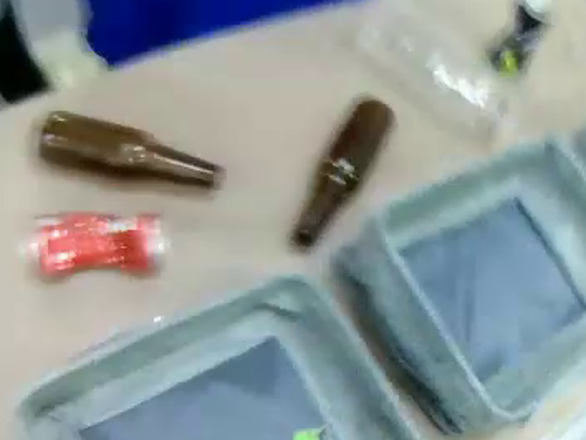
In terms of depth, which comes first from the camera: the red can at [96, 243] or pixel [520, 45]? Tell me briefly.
Closer: the red can at [96, 243]
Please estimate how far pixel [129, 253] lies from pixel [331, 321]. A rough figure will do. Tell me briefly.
About 194 mm apart.
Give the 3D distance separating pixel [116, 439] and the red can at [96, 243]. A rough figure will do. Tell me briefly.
roughly 174 mm
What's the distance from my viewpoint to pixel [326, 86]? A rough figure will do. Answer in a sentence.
Pixel [326, 86] sits about 726 mm away.
